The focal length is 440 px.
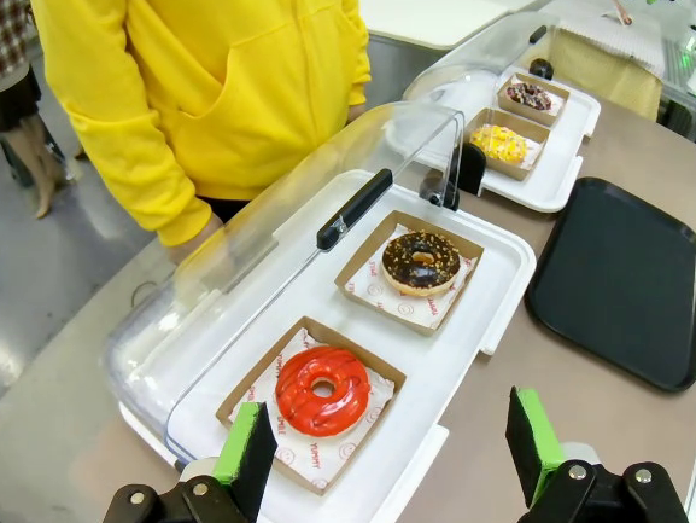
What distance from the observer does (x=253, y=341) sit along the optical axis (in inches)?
18.69

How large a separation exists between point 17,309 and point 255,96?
189.3 centimetres

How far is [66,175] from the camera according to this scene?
2255mm

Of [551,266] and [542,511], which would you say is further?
[551,266]

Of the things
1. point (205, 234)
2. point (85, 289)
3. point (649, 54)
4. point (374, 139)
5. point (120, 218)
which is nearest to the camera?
point (374, 139)

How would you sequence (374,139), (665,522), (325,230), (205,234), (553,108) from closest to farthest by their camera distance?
(665,522)
(325,230)
(374,139)
(205,234)
(553,108)

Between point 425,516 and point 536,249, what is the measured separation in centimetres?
37.8

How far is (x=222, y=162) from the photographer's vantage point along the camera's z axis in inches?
22.43

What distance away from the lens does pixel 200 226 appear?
0.598 m

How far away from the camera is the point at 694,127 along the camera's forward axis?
1027 millimetres

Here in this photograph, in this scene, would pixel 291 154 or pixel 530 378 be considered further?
pixel 291 154

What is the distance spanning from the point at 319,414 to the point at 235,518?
1.025 feet

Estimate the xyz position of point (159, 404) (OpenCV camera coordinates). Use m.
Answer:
(-0.202, 0.151, 0.422)

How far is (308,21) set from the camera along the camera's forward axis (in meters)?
0.512

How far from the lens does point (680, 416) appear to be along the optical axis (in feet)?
1.288

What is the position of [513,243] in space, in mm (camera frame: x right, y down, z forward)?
(214, -24, 540)

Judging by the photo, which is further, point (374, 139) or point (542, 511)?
point (374, 139)

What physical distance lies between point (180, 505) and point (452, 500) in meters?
0.347

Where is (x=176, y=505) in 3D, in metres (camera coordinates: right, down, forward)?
(-0.042, 0.058, 0.089)

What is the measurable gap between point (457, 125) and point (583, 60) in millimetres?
955

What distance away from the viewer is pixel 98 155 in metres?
0.468

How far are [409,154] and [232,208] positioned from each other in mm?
374

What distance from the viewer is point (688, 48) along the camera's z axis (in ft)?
4.265
